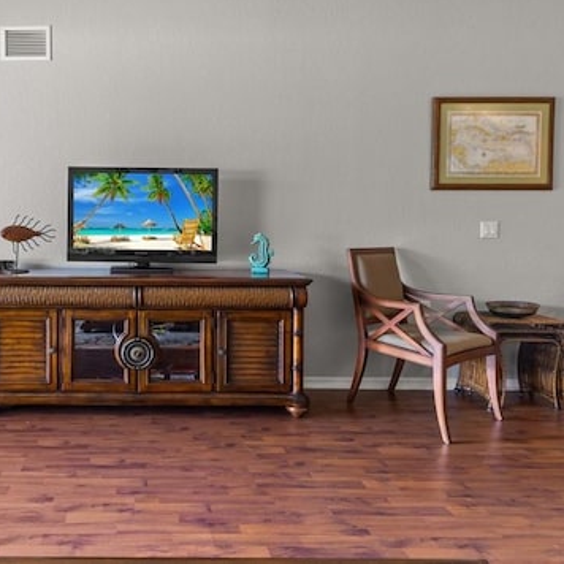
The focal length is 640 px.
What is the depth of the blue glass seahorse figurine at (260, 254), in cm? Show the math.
Endpoints: (264, 233), (257, 275)
Physical size: about 25.2 cm
Size in the image = sqrt((264 - 257)^2 + (275 - 233)^2) = 43 px
Depth = focal length * physical size / size in the image = 640 * 25.2 / 43 = 375.1 cm
